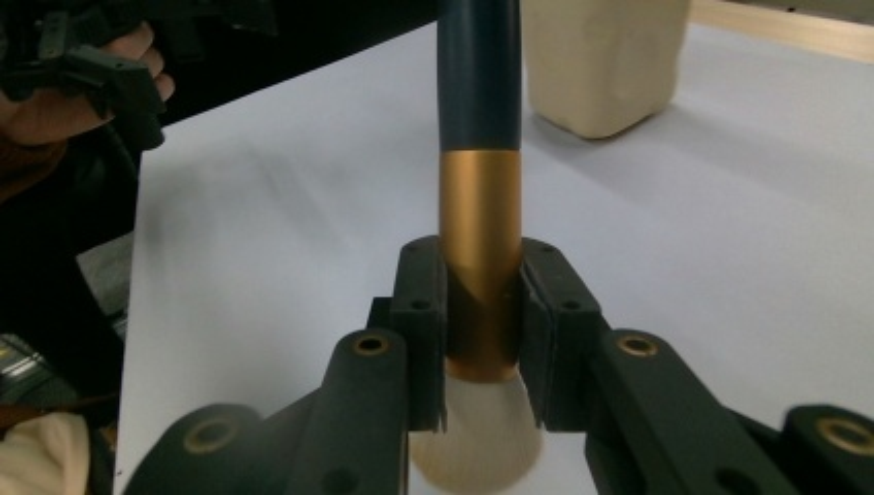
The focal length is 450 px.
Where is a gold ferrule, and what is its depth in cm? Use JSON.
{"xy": [481, 172], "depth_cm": 7.3}
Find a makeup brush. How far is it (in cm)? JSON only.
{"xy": [471, 458], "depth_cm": 7.8}
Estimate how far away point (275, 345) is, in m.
0.237
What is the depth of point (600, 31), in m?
0.245
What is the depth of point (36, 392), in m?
1.193
